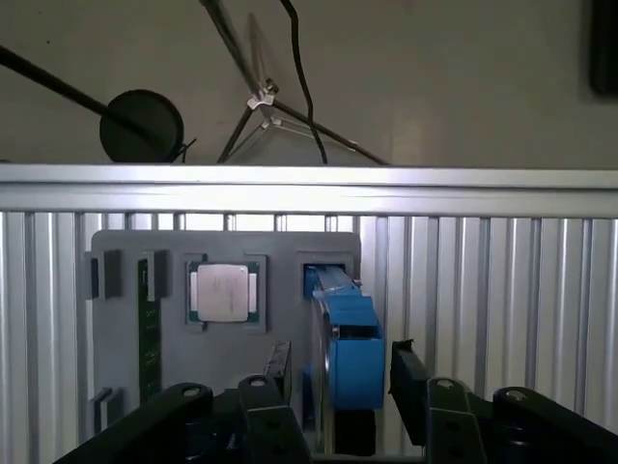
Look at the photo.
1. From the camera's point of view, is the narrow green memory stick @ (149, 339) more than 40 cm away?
Nope
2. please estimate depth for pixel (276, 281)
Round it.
It's about 29 cm away.
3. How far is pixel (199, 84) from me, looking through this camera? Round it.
The depth is 106 cm.
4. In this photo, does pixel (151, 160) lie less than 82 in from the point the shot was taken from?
Yep
